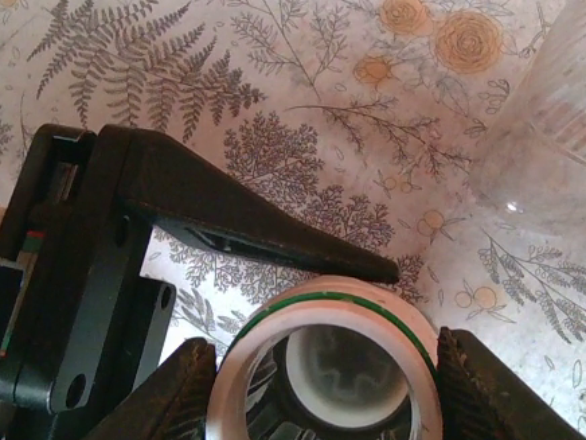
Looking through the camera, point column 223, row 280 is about 11 inches away.
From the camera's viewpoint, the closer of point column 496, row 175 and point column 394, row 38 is point column 496, row 175.
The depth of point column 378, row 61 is 12 inches.
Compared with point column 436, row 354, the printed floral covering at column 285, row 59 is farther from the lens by 8 inches.
